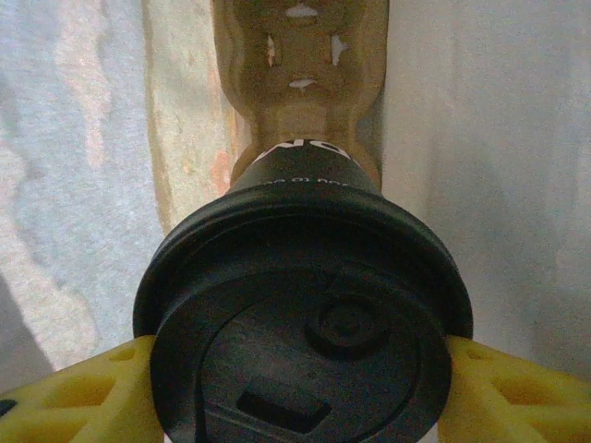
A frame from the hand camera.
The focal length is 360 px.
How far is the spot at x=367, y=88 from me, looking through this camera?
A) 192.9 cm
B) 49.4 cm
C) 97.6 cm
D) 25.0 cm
D
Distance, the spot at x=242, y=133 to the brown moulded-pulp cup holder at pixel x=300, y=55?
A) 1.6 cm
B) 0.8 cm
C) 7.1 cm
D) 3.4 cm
C
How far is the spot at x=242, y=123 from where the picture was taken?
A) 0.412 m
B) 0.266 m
B
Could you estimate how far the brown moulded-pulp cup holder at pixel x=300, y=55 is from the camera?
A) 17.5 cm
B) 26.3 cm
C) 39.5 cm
B
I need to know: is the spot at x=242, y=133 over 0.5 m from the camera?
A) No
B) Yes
A
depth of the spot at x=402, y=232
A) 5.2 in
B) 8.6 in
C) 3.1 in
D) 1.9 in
C
